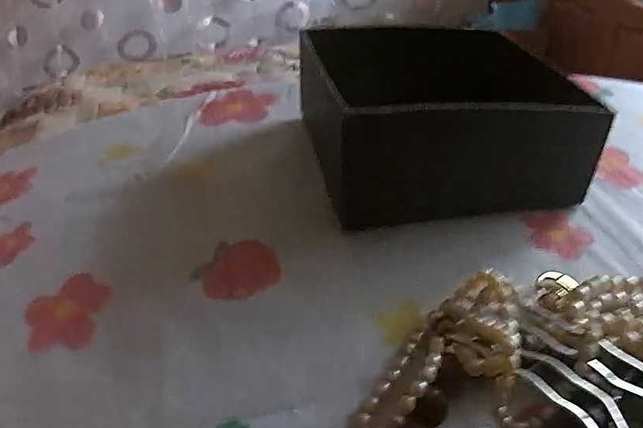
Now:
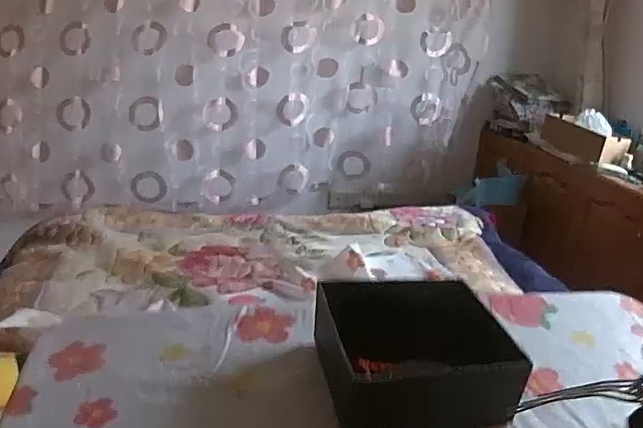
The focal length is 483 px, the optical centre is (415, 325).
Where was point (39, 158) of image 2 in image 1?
[17, 44]
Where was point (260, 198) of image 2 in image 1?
[258, 40]
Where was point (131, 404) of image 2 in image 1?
[53, 224]
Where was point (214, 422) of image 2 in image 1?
[155, 223]
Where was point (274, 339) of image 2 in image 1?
[248, 119]
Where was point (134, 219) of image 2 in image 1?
[118, 73]
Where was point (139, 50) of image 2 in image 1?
out of view
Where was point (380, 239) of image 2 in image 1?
hidden
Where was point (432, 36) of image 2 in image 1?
out of view
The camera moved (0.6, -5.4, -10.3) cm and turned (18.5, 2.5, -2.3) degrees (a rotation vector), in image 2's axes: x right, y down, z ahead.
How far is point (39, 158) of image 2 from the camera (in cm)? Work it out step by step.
Match in image 1: (17, 44)
Lens distortion: too large to triangulate
Depth ≈ 145.9 cm
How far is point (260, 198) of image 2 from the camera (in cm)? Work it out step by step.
Match in image 1: (258, 40)
Lens distortion: too large to triangulate
Depth ≈ 202.9 cm
